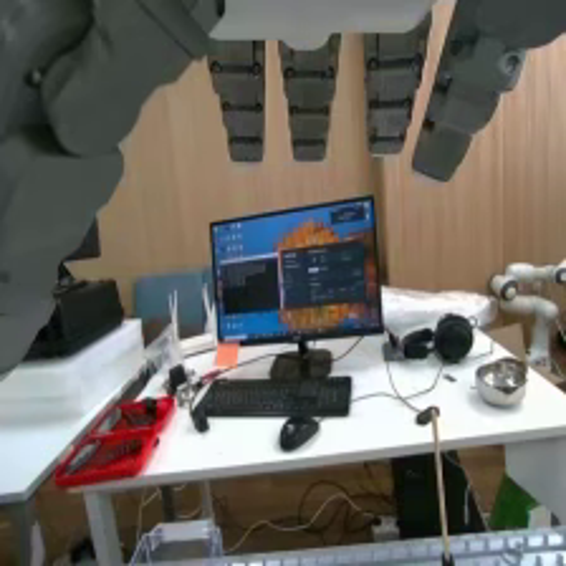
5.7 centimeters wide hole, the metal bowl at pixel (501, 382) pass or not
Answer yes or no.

no

